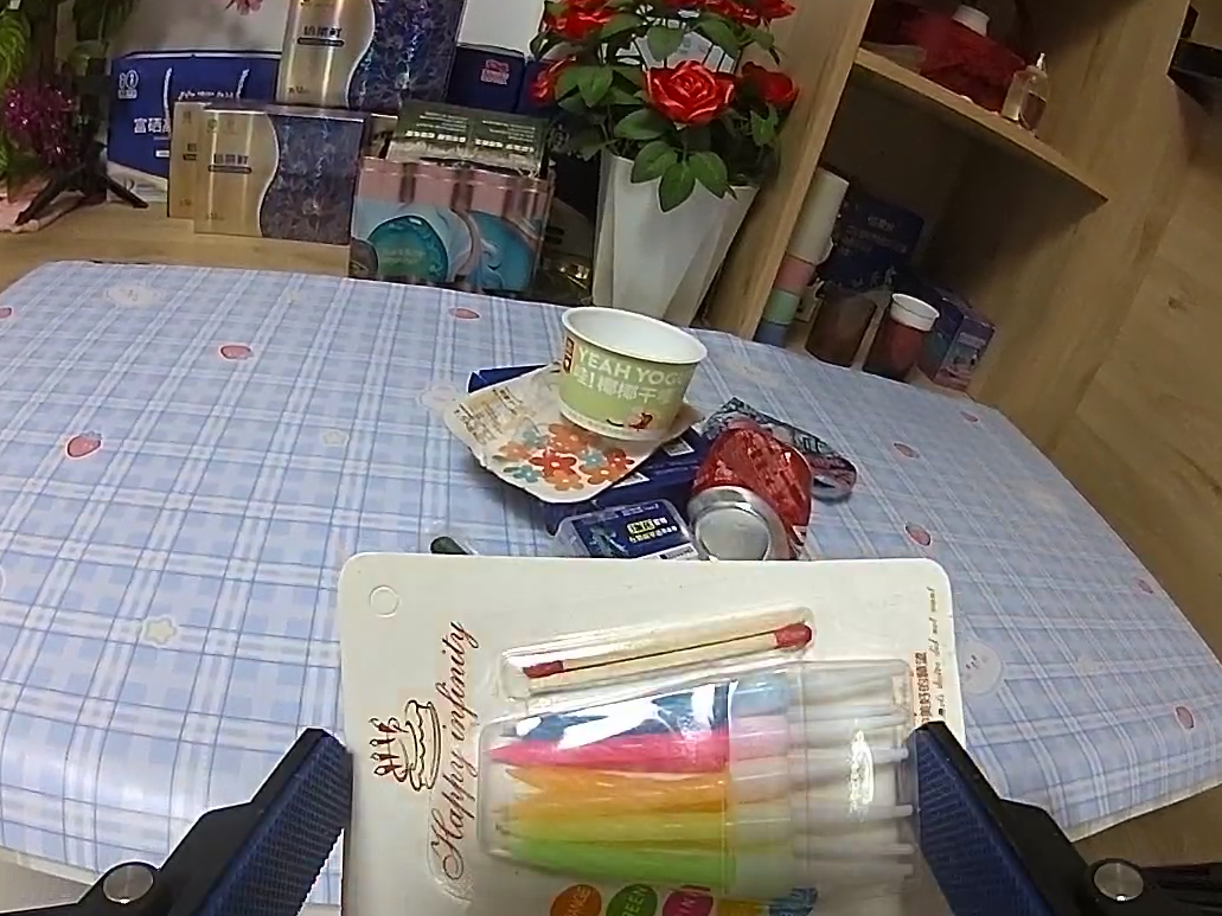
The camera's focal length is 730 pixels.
(1) In a nearest-first ordering of the crushed red can at (750, 492) and the candle pack at (644, 758) by distance from the camera, would placing the candle pack at (644, 758) first be correct or wrong?
Solution: correct
(2) Suppose someone insists the crushed red can at (750, 492) is not farther from the camera than the candle pack at (644, 758). Are they wrong or right?
Solution: wrong
